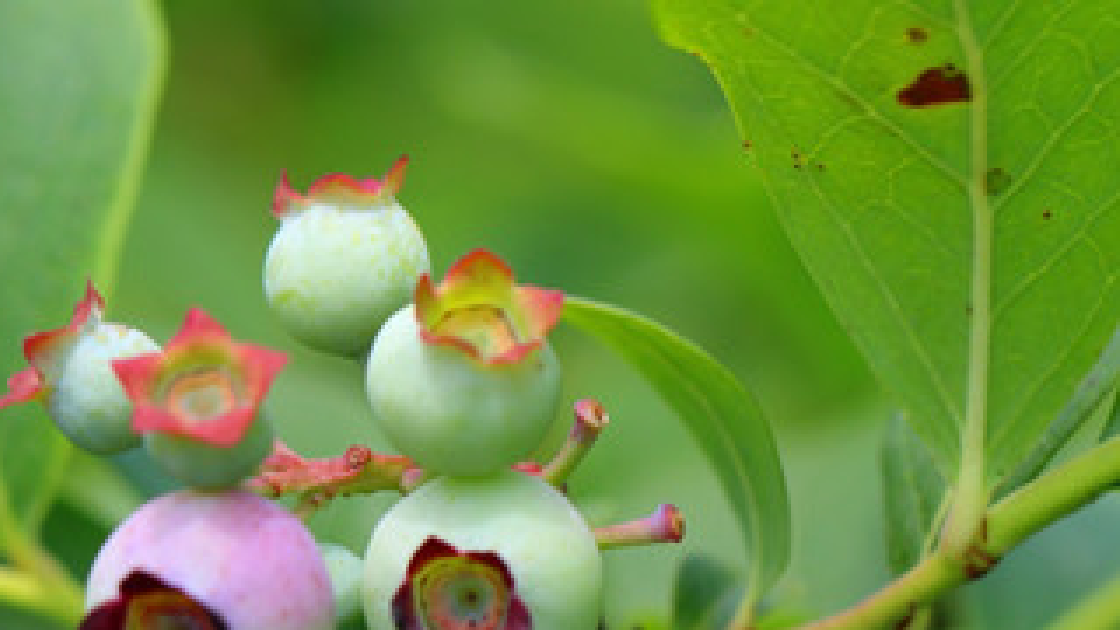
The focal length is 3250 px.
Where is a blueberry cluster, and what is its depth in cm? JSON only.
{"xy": [257, 565], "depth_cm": 15.5}
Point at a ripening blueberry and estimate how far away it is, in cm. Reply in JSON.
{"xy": [208, 610], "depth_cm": 15.4}
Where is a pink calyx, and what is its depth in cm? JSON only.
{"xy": [201, 383], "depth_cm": 15.7}
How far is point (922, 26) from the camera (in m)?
0.162
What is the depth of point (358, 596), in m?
0.164
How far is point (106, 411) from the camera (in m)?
0.166
